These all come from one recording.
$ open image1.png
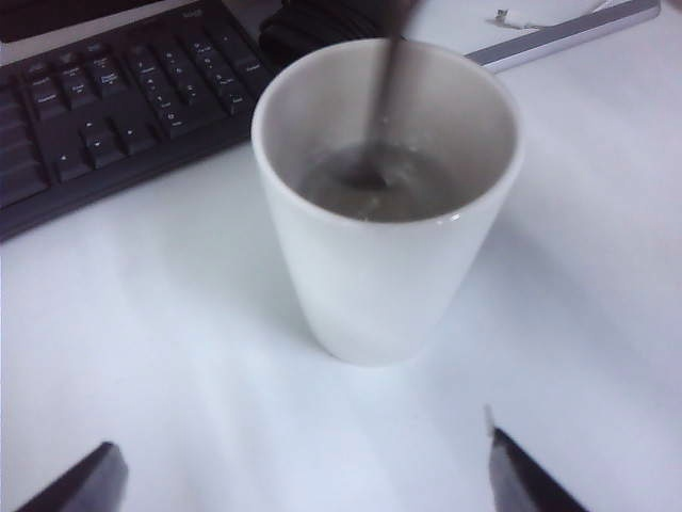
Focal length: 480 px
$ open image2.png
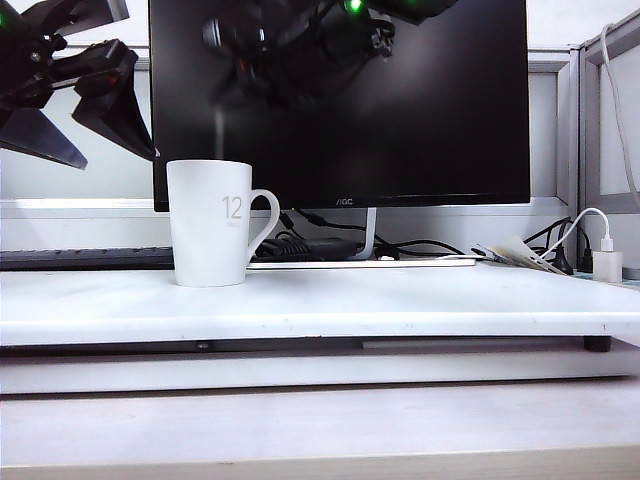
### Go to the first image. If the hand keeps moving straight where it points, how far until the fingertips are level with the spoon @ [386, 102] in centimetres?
11.5 cm.

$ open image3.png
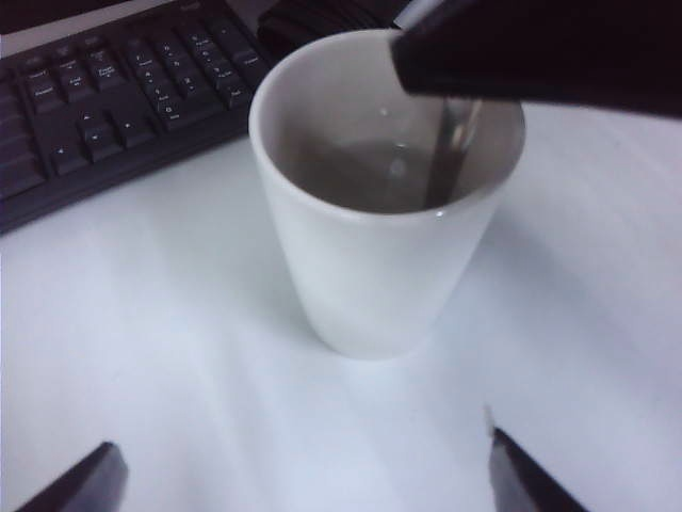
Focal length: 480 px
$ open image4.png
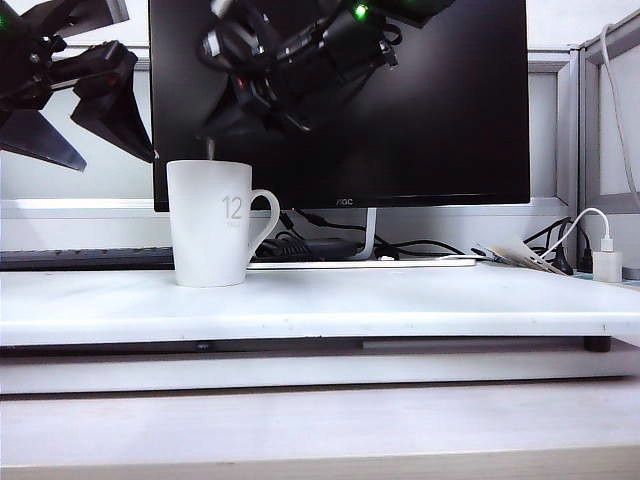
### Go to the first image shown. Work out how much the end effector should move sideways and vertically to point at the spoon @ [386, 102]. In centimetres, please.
Right 2.1 cm, up 4.4 cm.

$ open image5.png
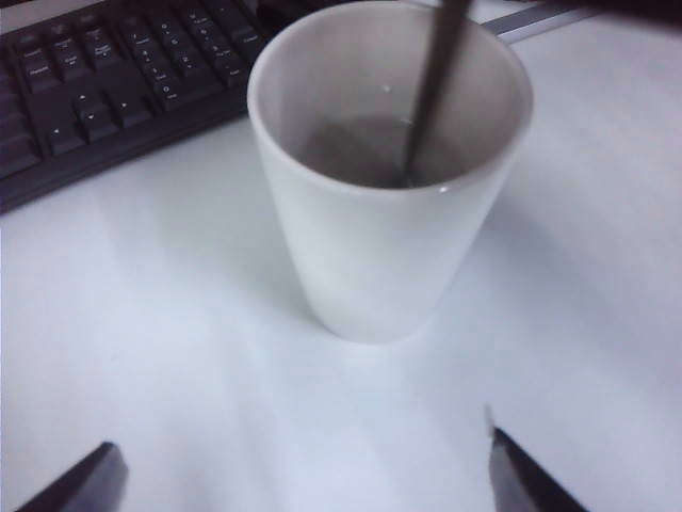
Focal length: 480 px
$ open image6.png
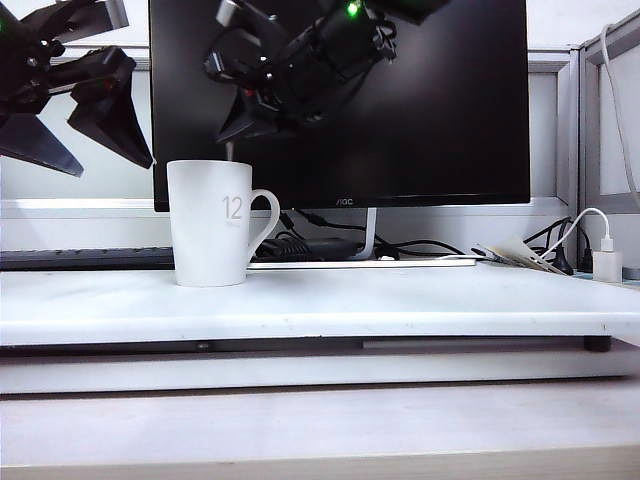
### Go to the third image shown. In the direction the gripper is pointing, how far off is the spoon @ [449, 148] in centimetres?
10.8 cm.

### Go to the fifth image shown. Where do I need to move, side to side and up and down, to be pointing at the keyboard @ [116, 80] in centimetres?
Left 12.7 cm, up 3.3 cm.

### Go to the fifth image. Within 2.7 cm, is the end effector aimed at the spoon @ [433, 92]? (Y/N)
N.

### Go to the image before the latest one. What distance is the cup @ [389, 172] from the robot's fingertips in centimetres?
12.9 cm.

